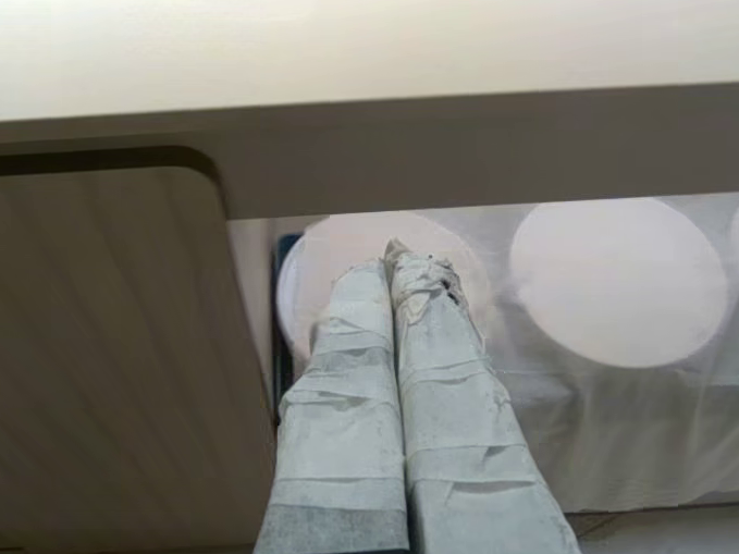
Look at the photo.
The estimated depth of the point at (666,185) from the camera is 0.460 m.
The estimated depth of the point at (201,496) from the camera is 0.856 m.
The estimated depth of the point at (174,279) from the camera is 0.474 m.
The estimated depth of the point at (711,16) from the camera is 0.408 m.
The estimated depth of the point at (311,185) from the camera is 0.428 m.
